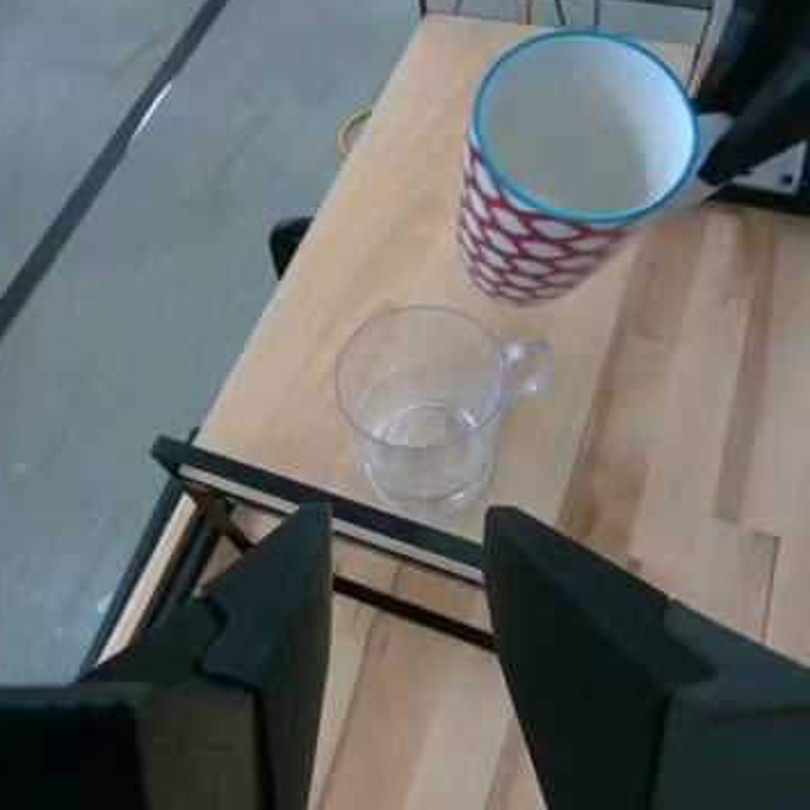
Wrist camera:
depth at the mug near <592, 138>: 31 cm
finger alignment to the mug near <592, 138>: right: 9 cm, then up: 6 cm
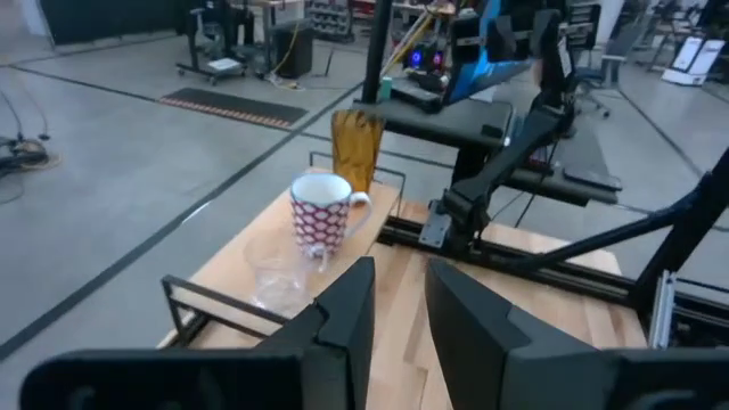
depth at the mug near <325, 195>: 51 cm
